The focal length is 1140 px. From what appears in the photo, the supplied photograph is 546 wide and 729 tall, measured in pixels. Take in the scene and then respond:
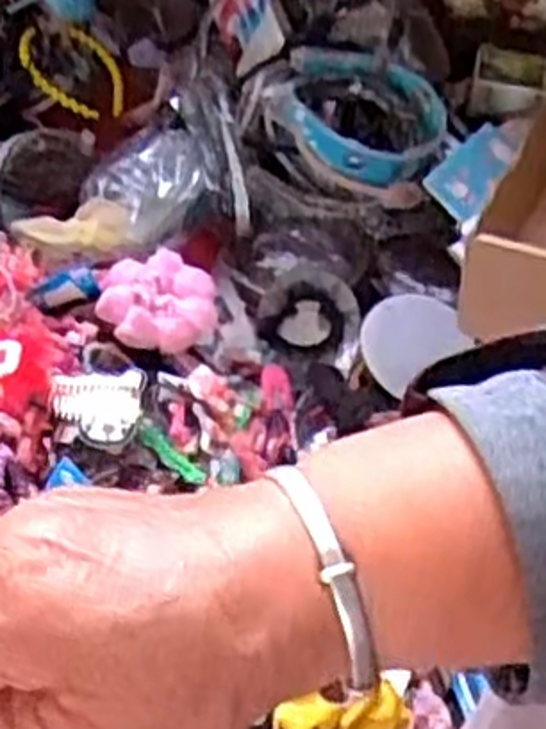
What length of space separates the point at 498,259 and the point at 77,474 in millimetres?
354

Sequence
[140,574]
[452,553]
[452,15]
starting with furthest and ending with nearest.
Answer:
[452,15] > [452,553] > [140,574]

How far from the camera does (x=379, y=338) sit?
0.939 metres

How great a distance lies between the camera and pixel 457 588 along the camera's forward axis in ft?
0.966

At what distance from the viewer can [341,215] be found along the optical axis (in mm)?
1069

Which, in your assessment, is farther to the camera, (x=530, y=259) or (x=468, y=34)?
(x=468, y=34)

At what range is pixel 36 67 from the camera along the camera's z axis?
1.195 meters

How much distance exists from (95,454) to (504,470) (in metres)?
0.629

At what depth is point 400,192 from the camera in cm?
104.6

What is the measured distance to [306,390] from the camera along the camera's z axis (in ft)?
3.316

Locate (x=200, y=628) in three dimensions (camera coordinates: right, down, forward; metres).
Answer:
(-0.017, 0.059, 0.260)

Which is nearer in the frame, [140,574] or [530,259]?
[140,574]

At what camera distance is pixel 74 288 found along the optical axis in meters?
0.972

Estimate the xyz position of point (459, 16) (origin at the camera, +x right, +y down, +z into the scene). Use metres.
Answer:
(0.215, -0.403, 1.333)

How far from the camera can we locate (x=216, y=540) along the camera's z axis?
0.919ft

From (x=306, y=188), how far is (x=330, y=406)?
21.6 cm

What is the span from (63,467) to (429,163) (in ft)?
1.453

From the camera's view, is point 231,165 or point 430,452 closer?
point 430,452

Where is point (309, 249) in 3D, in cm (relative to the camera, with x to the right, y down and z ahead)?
(3.6, -11.6, 114.7)

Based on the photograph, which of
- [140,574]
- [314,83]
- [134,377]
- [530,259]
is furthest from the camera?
[314,83]

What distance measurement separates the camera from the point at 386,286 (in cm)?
104.3

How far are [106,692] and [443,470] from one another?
0.100 meters

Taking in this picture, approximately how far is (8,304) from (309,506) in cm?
71.3
